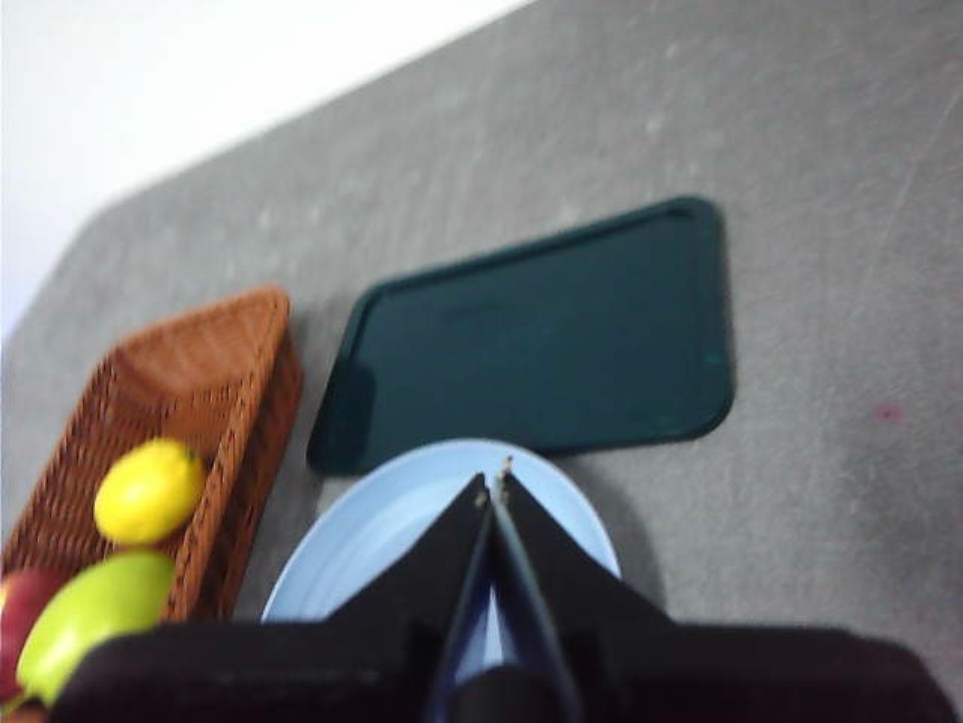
**Does the black tray at (527, 339) lie left or right of the jaws?
(A) right
(B) left**
(A)

**how much up/down does the arm need to go, in the end effector's frame, to face the plate at (393, 527) straight on
(A) 0.149 metres down
(B) 0.149 metres up**
(A)

**How far past the fingertips, in the pointing direction, is the plate at (393, 527)?
(A) 0.394 metres
(B) 0.210 metres**
(B)

